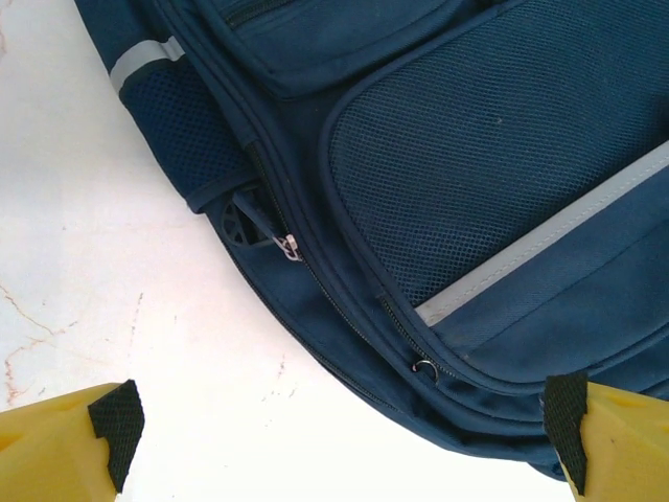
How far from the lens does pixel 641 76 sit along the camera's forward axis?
201 millimetres

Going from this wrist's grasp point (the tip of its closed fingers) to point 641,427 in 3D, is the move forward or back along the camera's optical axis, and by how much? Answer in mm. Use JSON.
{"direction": "back", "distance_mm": 26}

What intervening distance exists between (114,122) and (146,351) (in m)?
0.130

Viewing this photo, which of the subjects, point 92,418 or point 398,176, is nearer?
point 92,418

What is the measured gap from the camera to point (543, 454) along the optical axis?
0.202m

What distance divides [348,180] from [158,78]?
0.379ft

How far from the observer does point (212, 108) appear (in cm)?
21.0

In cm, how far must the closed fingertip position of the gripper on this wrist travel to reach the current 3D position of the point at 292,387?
15.6

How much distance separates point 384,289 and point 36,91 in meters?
0.219

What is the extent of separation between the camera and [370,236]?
6.95 inches

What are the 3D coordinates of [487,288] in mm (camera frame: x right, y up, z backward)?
(65, -16, -175)

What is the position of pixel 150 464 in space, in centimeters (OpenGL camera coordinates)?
(-10.2, -11.8, -22.4)

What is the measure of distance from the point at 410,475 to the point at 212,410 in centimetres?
12.7

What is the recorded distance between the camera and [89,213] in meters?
0.225

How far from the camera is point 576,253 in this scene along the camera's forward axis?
180 millimetres

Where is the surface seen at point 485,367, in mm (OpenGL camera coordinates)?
(65, -50, -176)

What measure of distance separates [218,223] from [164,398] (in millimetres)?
103

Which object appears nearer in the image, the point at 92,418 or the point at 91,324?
the point at 92,418

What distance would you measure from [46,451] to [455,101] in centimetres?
19.0

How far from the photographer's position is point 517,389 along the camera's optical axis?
7.00 inches

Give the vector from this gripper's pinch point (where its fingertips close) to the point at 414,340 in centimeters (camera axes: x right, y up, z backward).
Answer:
(3.1, -0.2, -7.7)

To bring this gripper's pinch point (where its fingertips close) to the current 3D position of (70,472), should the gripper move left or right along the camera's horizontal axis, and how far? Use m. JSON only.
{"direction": "left", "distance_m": 0.048}

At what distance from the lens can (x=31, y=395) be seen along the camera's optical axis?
21.6 centimetres

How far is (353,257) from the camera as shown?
184mm
